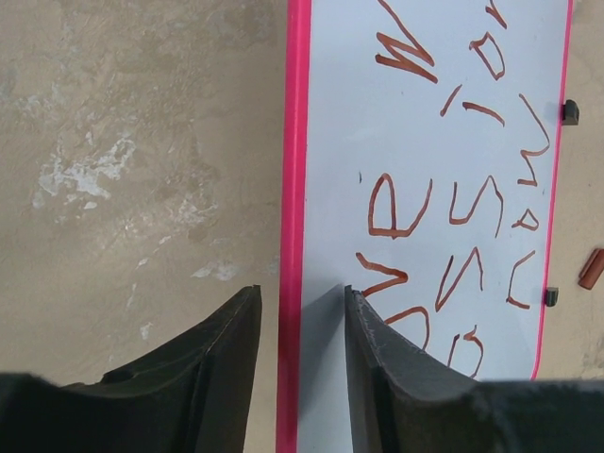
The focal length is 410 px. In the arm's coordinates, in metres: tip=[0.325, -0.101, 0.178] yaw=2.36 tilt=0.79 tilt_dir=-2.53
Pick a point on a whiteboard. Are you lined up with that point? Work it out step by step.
Whiteboard: at (426, 80)
Going straight down, the gripper lands at: (300, 296)
Error right in the picture ≈ 0.059 m
Error up in the picture ≈ 0.088 m
Picture right, in the arm's axes = (cos(yaw), sin(yaw)) = (cos(2.36), sin(2.36)) = (-0.710, 0.704)
Picture up, in the arm's axes = (-sin(yaw), cos(yaw)) = (-0.704, -0.710)
Move = error right * picture right + error up * picture up = 0.059 * (-0.710, 0.704) + 0.088 * (-0.704, -0.710) = (-0.104, -0.021) m
New position = tip + move = (0.325, -0.101) + (-0.104, -0.021) = (0.221, -0.122) m
Distance to move = sqrt((-0.104)^2 + (-0.021)^2) = 0.106 m
Lined up (within 0.02 m)? 0.106 >= 0.02, so no
